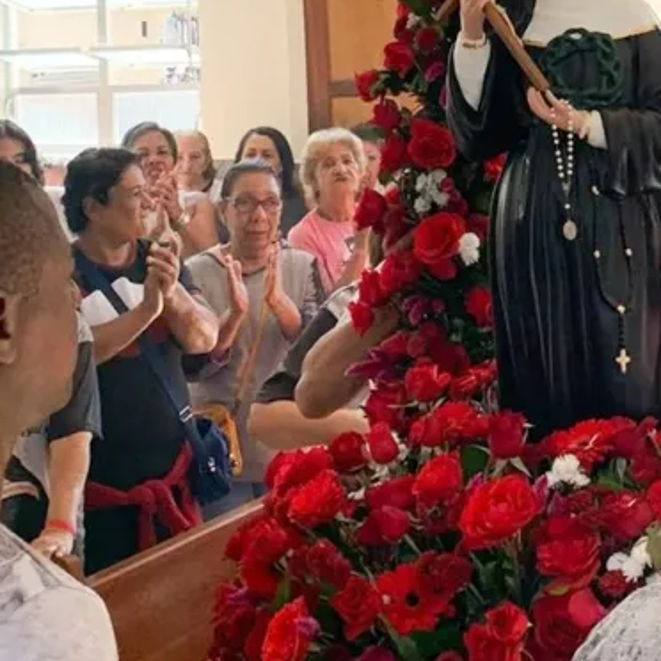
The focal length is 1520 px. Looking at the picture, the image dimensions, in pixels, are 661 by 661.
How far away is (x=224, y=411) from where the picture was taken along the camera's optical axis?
3.73m

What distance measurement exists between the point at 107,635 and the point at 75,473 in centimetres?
203

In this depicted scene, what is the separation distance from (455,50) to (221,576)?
3.78 feet

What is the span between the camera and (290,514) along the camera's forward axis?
186 cm

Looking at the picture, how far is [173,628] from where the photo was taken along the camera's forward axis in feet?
8.50

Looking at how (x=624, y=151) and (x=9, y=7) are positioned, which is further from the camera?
(x=9, y=7)

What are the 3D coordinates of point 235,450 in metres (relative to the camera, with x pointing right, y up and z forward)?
(-0.23, -0.29, 3.70)

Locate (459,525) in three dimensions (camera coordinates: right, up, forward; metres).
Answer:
(0.15, -0.22, 1.74)

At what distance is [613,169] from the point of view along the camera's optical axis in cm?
185

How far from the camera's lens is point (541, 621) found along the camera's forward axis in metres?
1.69

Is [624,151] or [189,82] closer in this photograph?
[624,151]

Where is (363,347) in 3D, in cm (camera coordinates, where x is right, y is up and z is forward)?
(5, -3, 237)

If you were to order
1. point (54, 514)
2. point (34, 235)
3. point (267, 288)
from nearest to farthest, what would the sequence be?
1. point (34, 235)
2. point (54, 514)
3. point (267, 288)

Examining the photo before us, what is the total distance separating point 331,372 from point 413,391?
34cm

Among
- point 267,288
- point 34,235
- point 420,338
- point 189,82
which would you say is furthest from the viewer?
point 189,82

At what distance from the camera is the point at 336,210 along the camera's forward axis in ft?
13.9

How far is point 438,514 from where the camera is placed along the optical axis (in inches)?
71.1

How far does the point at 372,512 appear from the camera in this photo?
184 centimetres

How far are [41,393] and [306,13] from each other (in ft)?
19.6

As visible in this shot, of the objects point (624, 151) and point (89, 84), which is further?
point (89, 84)

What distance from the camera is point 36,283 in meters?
1.12

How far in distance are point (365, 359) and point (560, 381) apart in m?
0.50

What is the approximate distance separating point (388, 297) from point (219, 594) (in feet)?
1.79
